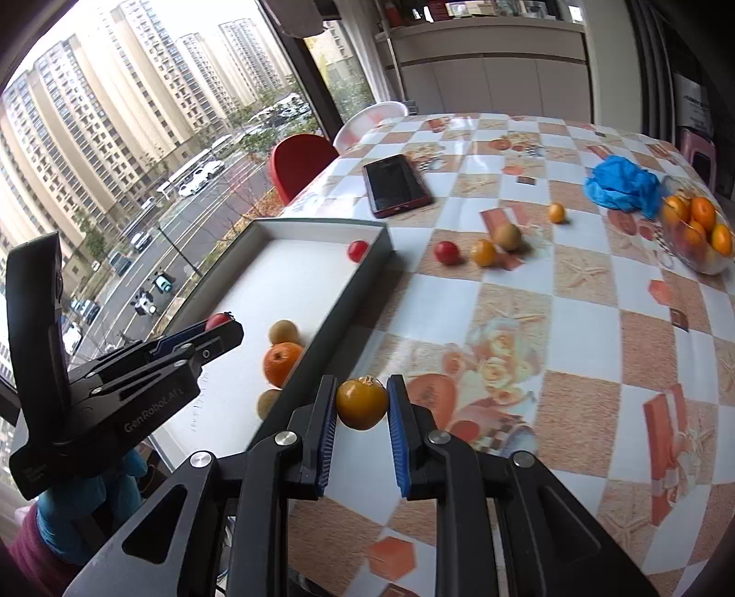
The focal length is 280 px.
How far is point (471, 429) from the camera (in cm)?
15.7
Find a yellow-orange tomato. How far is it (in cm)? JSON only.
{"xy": [362, 403], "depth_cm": 10.6}
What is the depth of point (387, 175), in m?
0.370
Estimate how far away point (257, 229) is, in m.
0.360
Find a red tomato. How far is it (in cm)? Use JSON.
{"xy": [447, 253], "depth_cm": 23.4}
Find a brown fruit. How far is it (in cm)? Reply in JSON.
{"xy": [508, 237], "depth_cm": 21.5}
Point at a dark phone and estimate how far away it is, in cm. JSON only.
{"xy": [395, 184], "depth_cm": 34.6}
